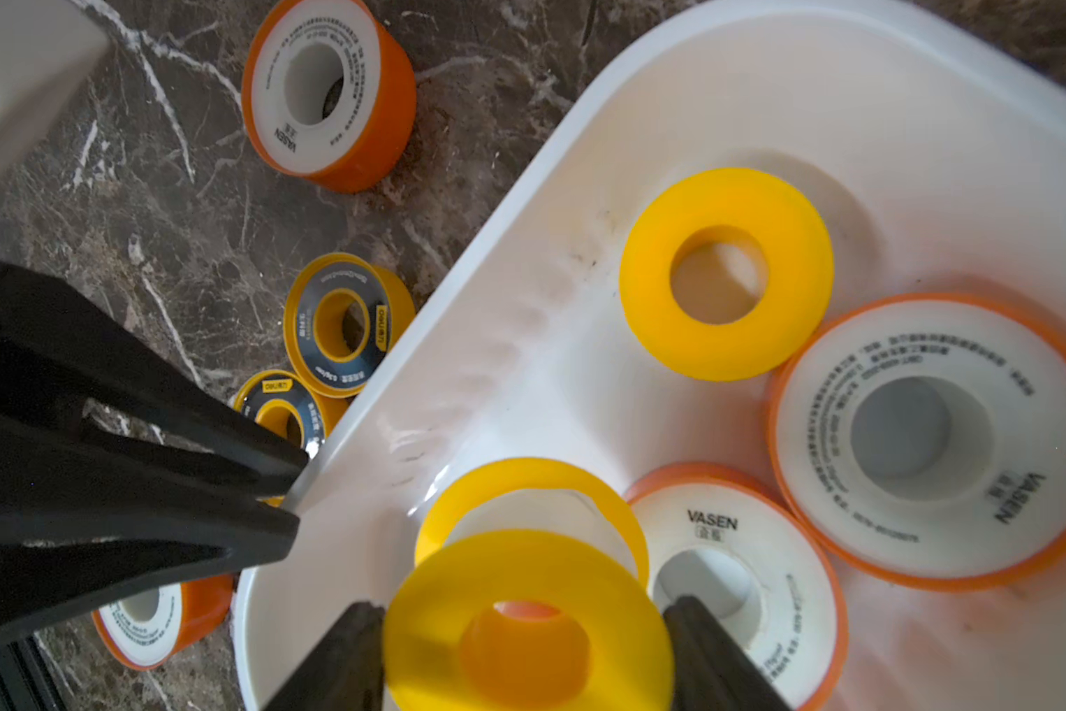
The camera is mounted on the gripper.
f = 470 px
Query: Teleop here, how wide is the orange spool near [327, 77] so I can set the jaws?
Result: 0.077 metres
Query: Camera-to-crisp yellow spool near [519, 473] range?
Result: 0.111 metres
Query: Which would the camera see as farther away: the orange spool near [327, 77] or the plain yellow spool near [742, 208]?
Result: the orange spool
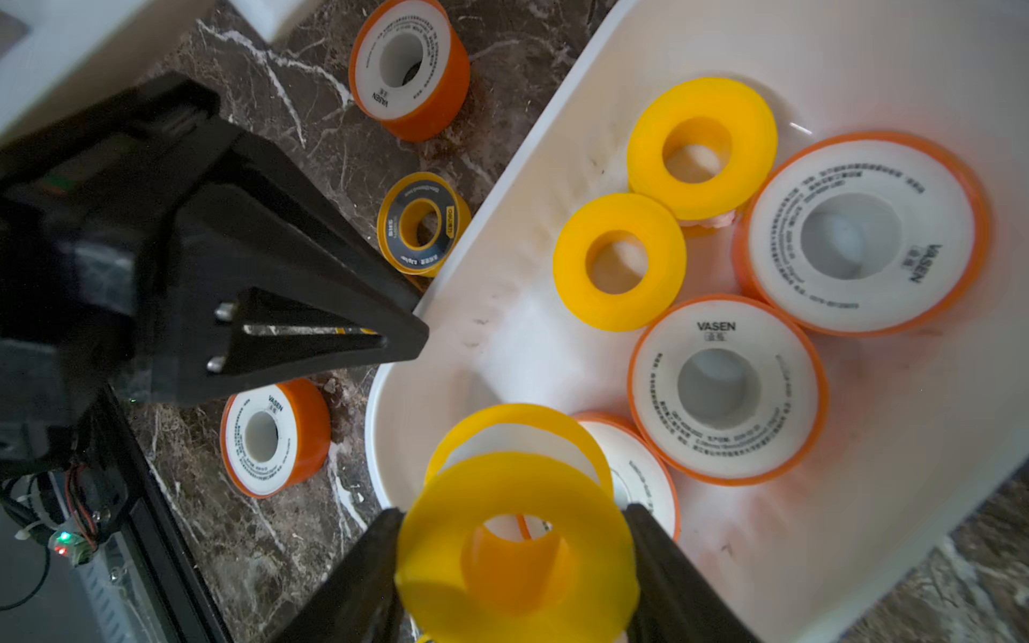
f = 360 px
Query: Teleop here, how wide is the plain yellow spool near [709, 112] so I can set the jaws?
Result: 0.056 metres
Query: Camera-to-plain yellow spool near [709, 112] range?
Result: 0.153 metres
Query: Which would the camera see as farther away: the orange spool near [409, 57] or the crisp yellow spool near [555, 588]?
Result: the orange spool
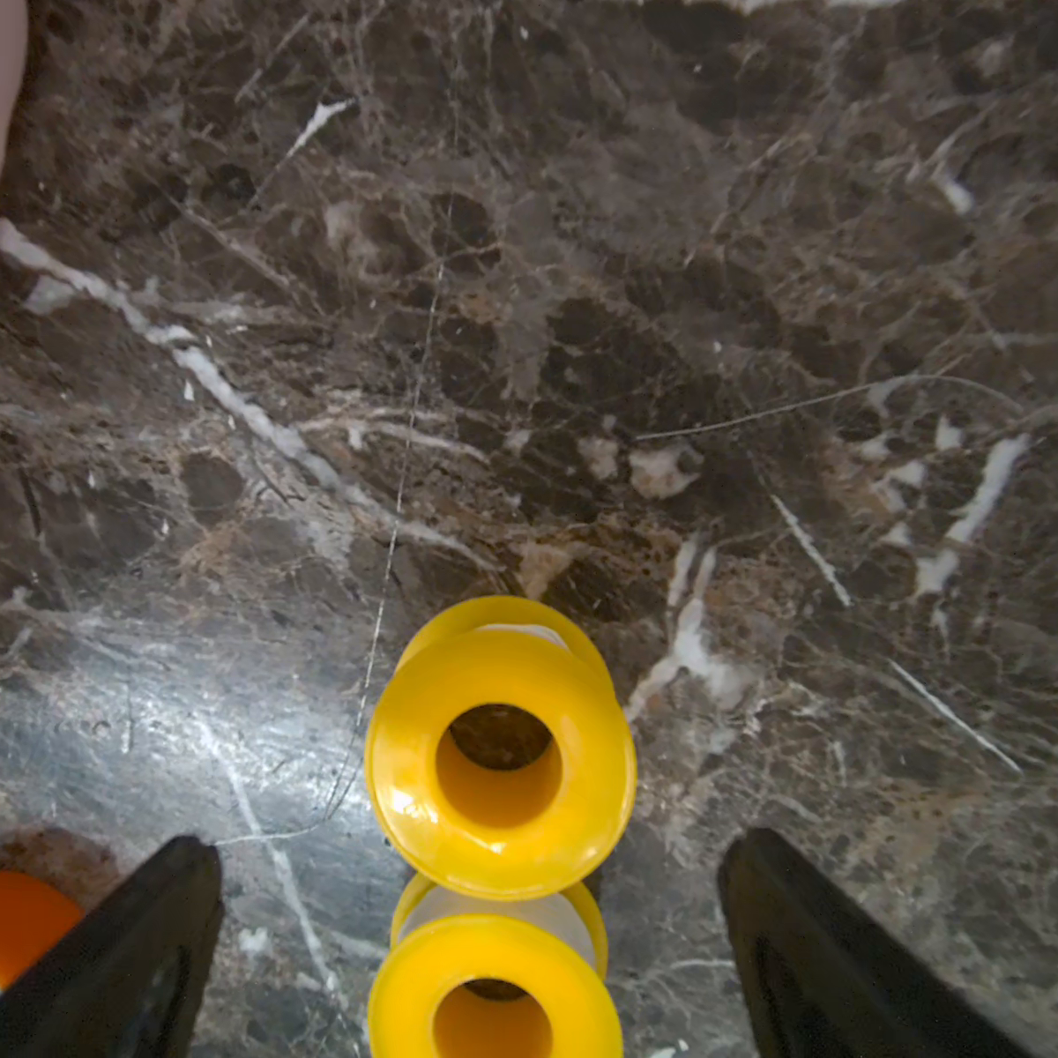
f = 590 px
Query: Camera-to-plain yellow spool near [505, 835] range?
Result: 0.129 metres
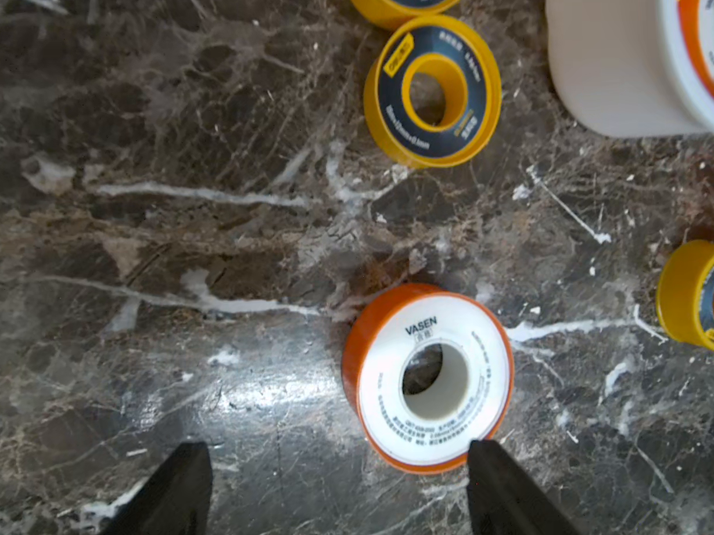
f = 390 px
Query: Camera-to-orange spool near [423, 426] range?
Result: 0.163 metres
